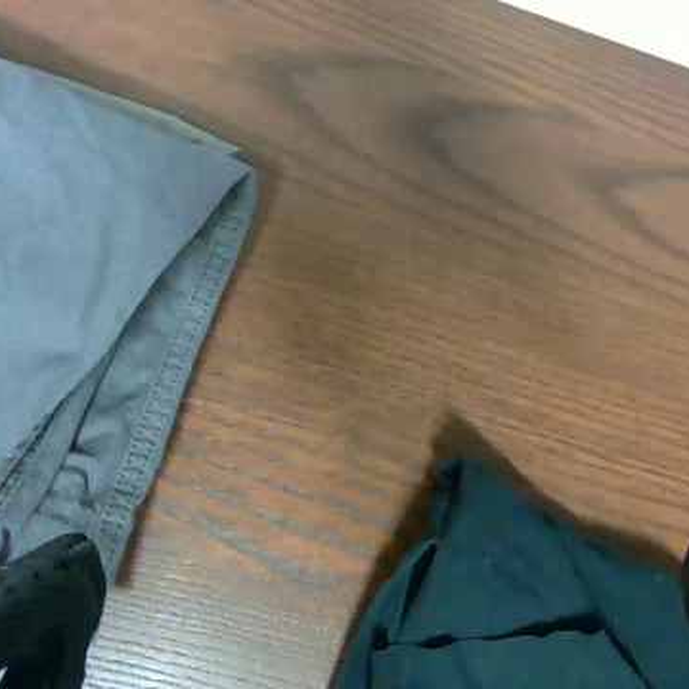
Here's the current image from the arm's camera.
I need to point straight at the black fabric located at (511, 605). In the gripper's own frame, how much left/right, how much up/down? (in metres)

0.057 to the right, 0.173 down

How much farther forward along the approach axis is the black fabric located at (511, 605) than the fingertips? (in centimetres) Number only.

14.3

